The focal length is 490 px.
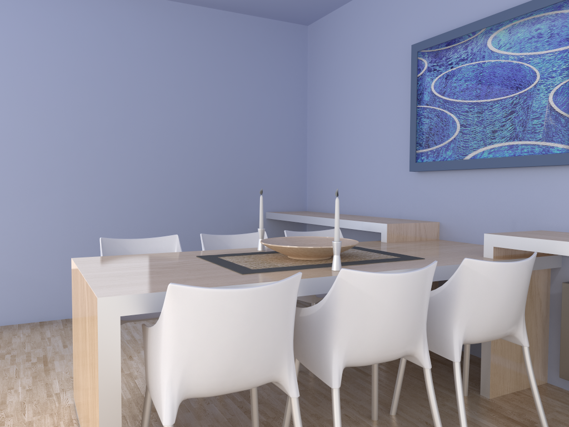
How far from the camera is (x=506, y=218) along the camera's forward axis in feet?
9.63

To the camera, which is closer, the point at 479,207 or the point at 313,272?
the point at 313,272

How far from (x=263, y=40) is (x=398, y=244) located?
104 inches

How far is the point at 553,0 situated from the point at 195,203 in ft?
10.1

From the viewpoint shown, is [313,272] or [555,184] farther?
[555,184]

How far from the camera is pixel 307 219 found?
4100 millimetres

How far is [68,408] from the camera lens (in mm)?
2383

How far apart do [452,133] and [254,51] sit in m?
2.26

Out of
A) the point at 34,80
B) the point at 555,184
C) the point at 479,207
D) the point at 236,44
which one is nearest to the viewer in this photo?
the point at 555,184

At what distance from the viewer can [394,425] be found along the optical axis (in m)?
2.22

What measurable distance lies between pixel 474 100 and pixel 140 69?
2.72 m

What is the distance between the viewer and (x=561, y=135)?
2552 mm

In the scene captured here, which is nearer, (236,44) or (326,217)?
(326,217)

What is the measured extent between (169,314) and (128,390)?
142cm

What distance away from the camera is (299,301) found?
4670 mm

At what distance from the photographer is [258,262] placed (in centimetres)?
229

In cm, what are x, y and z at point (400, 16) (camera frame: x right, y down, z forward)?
(88, -148, 372)

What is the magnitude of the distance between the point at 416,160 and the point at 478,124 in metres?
0.57

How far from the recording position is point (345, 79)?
4.38 meters

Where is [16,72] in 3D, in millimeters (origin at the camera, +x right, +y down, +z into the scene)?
(-2053, -1079, 3774)

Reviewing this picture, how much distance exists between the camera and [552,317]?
8.83 feet

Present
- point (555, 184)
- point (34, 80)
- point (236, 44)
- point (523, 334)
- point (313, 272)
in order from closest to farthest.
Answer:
point (313, 272) → point (523, 334) → point (555, 184) → point (34, 80) → point (236, 44)

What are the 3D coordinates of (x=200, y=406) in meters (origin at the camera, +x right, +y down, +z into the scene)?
(-0.41, 0.94, 2.41)
